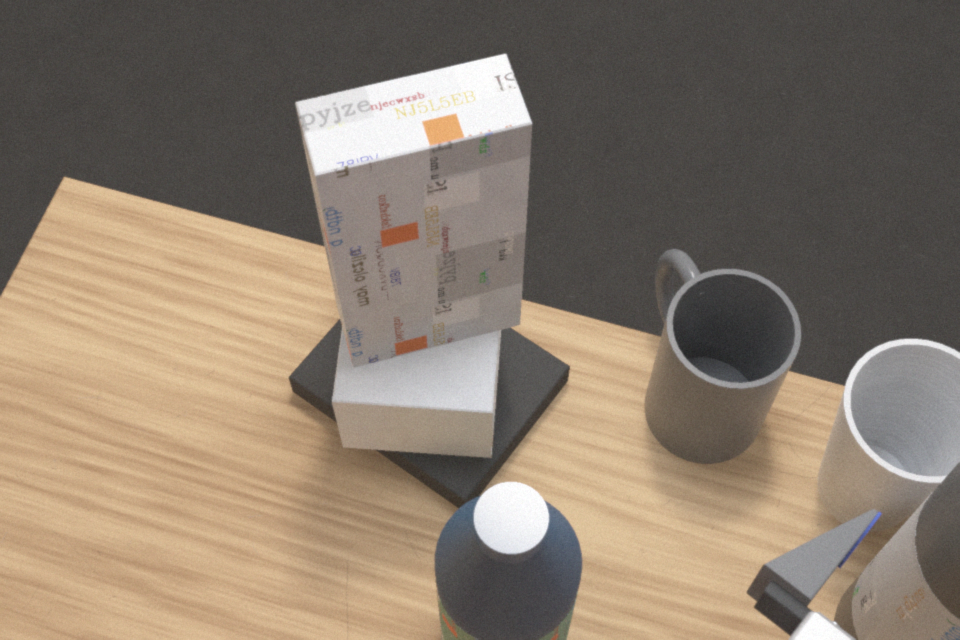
[INFO] distance camera to the bottle at (507,568) (m): 0.55
[INFO] range to the cup at (897,427) (m): 0.73
[INFO] the point at (455,277) depth (m): 0.63
[INFO] viewer distance to the box at (422,205) (m): 0.57
[INFO] d(the mug at (724,346), the point at (434,169)) (m): 0.28
[INFO] additional distance the mug at (724,346) beyond the point at (434,169) (m): 0.22
